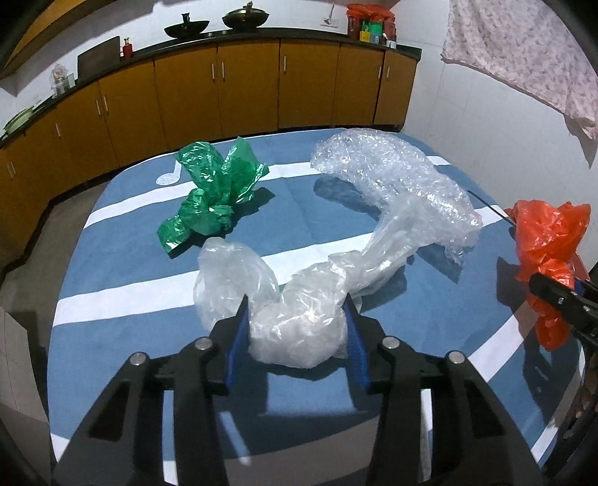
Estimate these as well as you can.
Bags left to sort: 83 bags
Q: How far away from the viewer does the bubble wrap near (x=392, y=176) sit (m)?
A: Its depth is about 0.18 meters.
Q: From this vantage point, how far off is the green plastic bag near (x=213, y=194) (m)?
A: Approximately 0.18 meters.
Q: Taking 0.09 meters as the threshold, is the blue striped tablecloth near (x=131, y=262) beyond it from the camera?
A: Yep.
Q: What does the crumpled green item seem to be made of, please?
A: Thin plastic
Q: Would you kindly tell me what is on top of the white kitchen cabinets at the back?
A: The cabinets are brown, with pans on top
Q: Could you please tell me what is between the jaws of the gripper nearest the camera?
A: A clear plastic bag
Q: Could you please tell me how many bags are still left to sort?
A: There are 83 bags left to sort.
